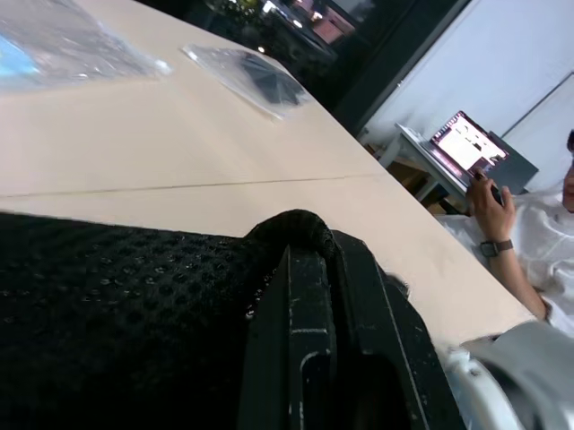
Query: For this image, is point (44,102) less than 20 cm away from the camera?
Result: no
